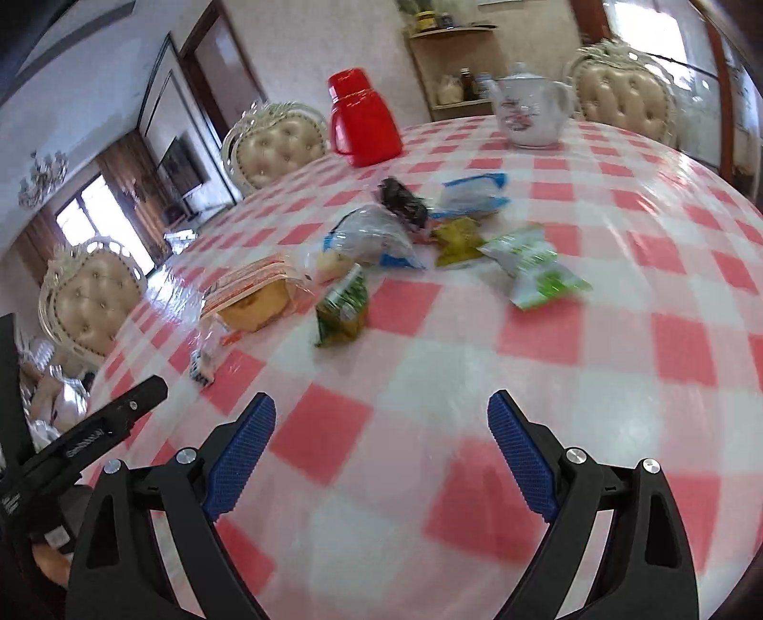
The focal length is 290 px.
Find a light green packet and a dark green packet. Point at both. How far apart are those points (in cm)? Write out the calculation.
Light green packet: pixel (533, 272), depth ≈ 17.8 cm
Dark green packet: pixel (344, 313), depth ≈ 19.6 cm
Gap across the image ≈ 13.1 cm
Depth gap = 19.6 - 17.8 = 1.8 cm
Straight-line distance = √(gap across the image² + depth gap²) = √(13.1² + 1.8²) = 13.2 cm
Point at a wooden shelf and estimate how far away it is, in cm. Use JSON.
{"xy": [453, 71], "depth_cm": 94.0}
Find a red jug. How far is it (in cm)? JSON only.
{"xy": [364, 119], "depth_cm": 52.4}
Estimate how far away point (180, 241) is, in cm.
304.9
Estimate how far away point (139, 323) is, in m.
0.426
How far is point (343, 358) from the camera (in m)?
0.209
